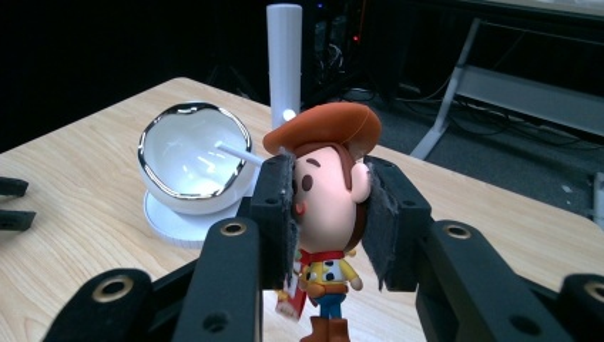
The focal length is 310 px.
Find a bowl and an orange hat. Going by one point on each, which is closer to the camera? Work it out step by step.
Bowl: at (198, 180), depth ≈ 40.9 cm
Orange hat: at (341, 123), depth ≈ 9.9 cm
Comparison: 9.9 < 40.9
Closer to the camera: orange hat
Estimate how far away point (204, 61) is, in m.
1.458
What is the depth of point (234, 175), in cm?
33.6
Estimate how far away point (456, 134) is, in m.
1.695
